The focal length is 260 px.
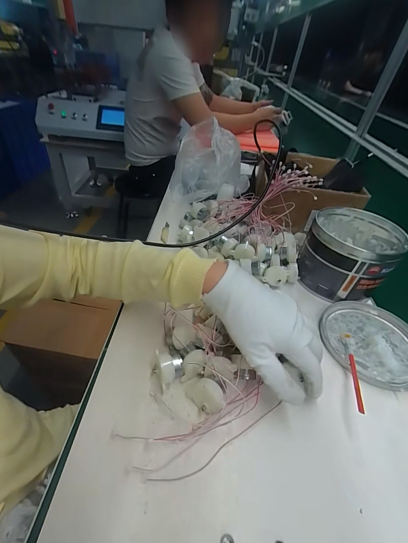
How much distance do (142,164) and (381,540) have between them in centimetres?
127.9

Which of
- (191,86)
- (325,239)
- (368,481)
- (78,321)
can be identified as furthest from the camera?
(191,86)

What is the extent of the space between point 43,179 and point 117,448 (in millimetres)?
2212

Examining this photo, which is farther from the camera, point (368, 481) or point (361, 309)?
point (361, 309)

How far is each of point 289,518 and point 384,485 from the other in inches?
3.76

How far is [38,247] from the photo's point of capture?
0.832 ft

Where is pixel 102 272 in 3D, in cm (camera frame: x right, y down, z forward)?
(-12.2, 0.1, 29.6)

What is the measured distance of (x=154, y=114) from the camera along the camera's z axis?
1.05 metres

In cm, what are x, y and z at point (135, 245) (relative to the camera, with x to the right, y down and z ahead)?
(-8.3, -3.1, 30.3)

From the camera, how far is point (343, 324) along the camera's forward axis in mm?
385

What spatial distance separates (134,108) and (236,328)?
1.09 metres

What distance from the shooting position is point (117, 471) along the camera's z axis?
21.9cm

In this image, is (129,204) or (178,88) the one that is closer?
(178,88)

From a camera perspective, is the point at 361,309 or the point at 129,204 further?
the point at 129,204

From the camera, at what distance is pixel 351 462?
9.89 inches

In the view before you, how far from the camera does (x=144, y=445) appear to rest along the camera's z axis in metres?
0.24

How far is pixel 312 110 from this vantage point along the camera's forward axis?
6.379ft

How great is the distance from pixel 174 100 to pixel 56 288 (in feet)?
3.15

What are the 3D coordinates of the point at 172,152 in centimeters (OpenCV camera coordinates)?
(-15.8, -57.6, 122.5)

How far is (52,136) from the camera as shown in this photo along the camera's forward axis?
1385 mm

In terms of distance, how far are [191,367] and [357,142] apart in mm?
1624

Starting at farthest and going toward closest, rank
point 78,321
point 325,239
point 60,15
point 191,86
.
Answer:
point 60,15 > point 191,86 > point 78,321 > point 325,239

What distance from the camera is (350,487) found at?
23.8 cm
